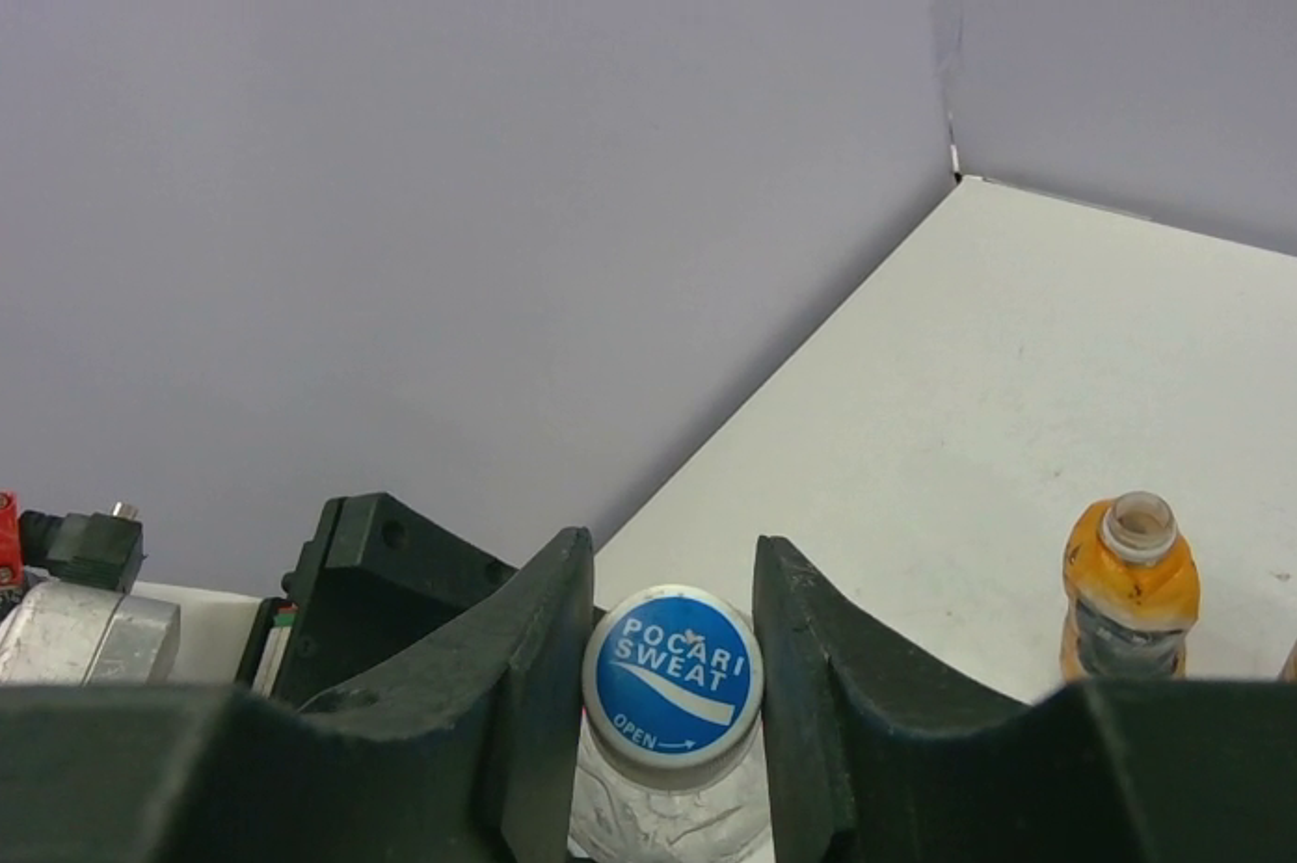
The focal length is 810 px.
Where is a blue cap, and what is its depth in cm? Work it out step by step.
Position in the image: (674, 670)
Opposite edges: (667, 587), (679, 767)
Span in pixels = sqrt((679 - 667)^2 + (767 - 587)^2) = 180 px
Physical span: about 2.7 cm
Depth = focal length * physical span / span in pixels = 810 * 2.7 / 180 = 12.2 cm
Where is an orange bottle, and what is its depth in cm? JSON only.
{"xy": [1130, 575], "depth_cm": 38.3}
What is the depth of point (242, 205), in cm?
45.9
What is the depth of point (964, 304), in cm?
77.8
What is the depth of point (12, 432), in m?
0.43
